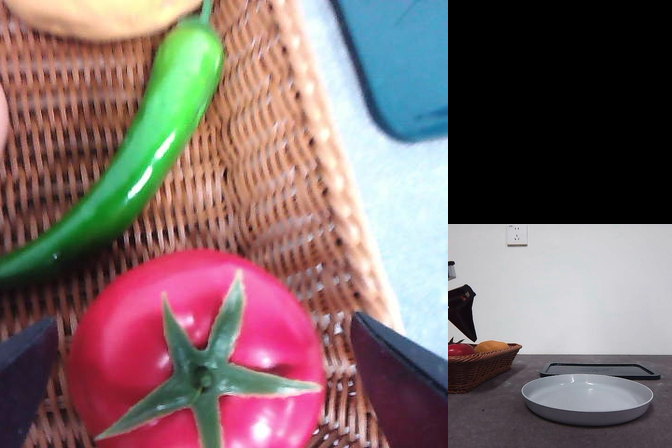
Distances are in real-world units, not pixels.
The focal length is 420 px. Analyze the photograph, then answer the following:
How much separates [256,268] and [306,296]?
4.5cm

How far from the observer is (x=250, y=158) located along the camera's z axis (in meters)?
0.200

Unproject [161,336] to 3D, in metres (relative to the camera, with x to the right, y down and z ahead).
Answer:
(-0.018, 0.032, 0.121)

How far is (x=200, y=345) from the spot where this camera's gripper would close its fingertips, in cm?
0.6

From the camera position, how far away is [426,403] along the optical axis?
89 millimetres

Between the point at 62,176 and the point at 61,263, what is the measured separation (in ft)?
0.154

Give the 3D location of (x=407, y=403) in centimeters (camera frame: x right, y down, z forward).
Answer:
(4.0, 4.0, 9.6)

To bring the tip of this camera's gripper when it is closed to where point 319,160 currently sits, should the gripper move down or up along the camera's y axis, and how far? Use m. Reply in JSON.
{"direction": "up", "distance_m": 0.055}

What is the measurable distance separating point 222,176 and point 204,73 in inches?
2.01

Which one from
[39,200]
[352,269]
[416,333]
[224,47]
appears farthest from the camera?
[416,333]

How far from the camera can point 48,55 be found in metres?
0.207

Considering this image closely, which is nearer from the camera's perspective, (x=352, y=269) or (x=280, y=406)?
(x=280, y=406)

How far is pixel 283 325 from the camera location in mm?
132

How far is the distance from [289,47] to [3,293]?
158 mm

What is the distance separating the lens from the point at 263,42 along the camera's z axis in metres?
0.191

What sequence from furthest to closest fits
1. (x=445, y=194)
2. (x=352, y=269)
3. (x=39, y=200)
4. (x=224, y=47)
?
(x=445, y=194) → (x=224, y=47) → (x=39, y=200) → (x=352, y=269)

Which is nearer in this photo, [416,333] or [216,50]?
[216,50]

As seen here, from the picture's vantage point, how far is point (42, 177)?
19.4 cm

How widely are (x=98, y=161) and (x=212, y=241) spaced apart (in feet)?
0.219

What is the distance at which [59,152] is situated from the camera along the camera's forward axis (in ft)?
0.652

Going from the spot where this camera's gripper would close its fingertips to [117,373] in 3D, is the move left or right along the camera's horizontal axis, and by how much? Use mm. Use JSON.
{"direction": "left", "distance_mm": 26}

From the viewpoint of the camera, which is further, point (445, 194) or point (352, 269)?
point (445, 194)

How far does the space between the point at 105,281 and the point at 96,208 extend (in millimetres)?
37

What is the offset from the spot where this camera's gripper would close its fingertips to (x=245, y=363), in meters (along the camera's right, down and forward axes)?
(0.011, 0.011, 0.001)

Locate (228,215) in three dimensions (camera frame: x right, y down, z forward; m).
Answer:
(0.003, -0.004, 0.211)

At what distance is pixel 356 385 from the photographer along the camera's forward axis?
163 millimetres

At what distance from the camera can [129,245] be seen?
0.195 metres
